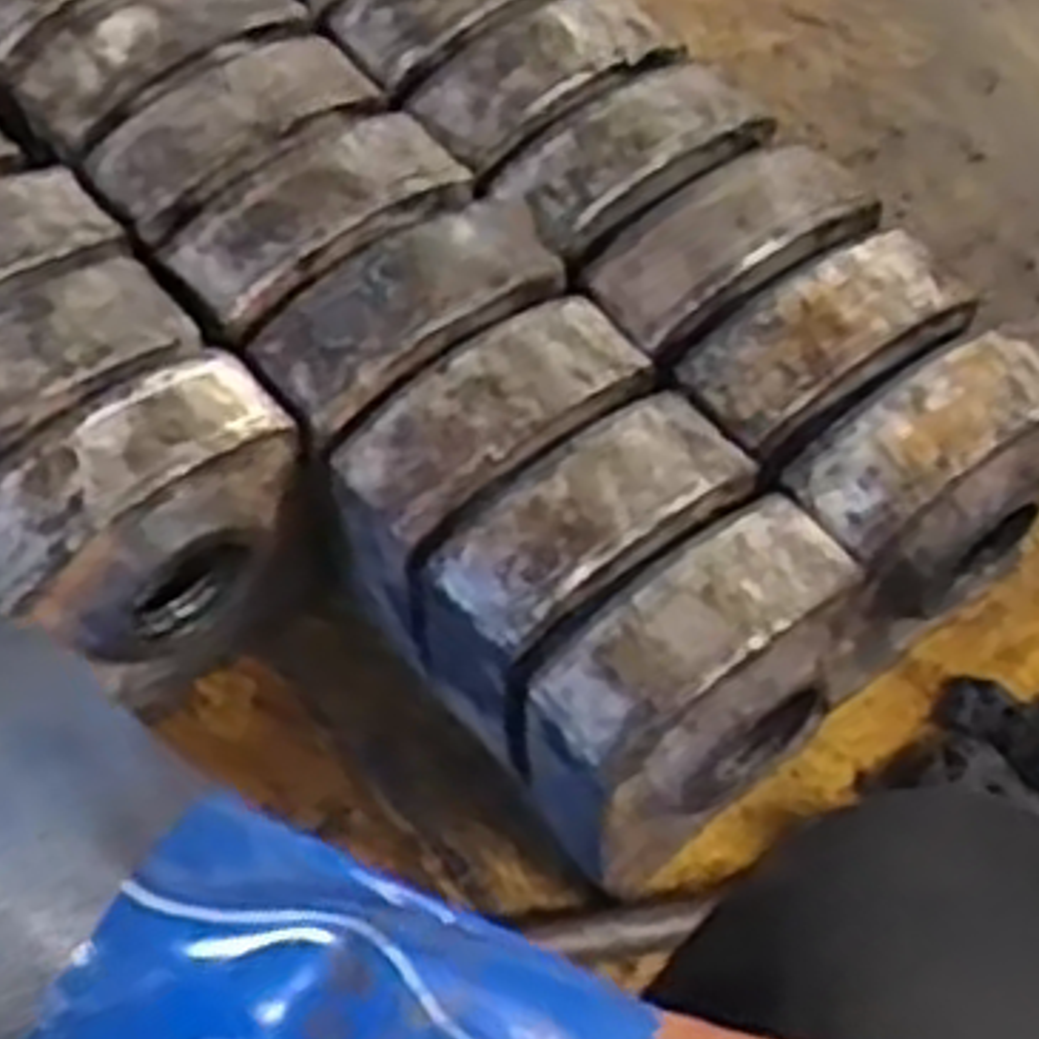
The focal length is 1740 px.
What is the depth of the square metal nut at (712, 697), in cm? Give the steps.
Endpoints: (545, 819), (842, 546)
Real size ~ 20.2 cm
Size in pixels = sqrt((842 - 545)**2 + (819 - 546)**2) = 403 px
Distance from the camera = focal length * real size / size in pixels = 1740 * 20.2 / 403 = 87.2 cm
